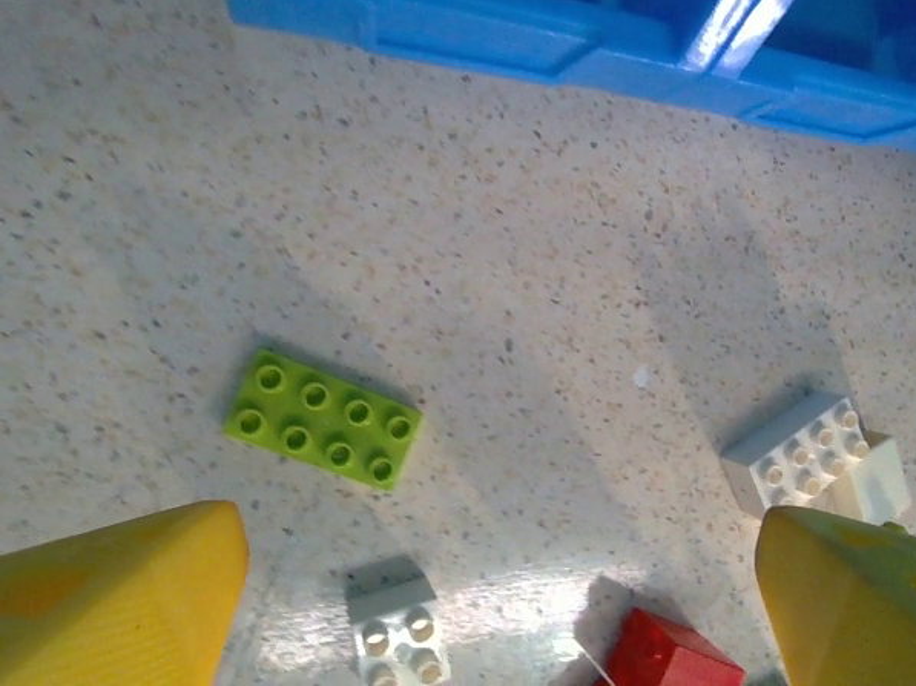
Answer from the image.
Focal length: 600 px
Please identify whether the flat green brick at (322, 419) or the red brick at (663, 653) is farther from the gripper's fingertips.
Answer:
the red brick
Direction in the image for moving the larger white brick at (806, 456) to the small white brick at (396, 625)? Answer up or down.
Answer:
down
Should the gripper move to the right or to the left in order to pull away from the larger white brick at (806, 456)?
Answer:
left
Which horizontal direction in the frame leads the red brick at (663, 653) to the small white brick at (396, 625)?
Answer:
left
